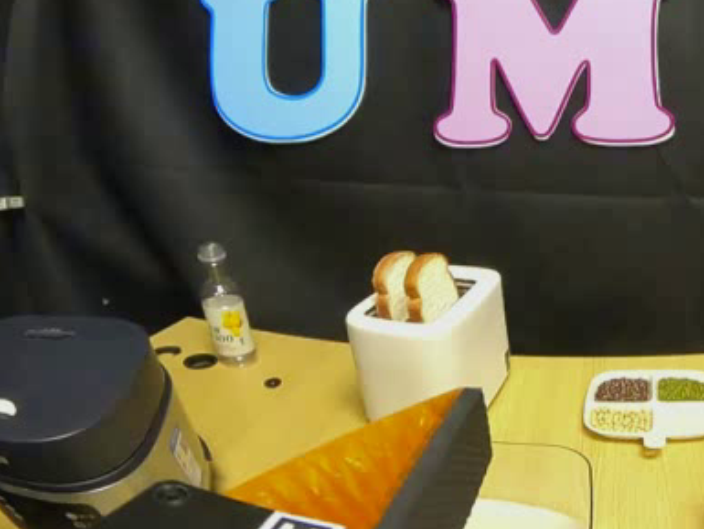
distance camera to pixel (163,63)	97.6 cm
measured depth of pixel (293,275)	99.6 cm
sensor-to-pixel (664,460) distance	51.6 cm
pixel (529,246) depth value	85.0 cm
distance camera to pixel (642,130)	74.8 cm
